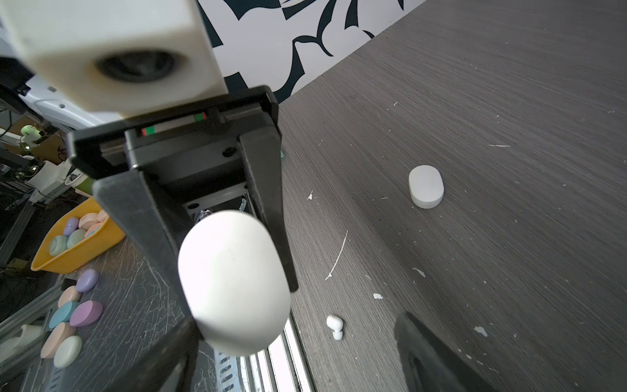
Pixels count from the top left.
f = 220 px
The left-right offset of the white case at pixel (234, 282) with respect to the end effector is 1.0 in to the left.
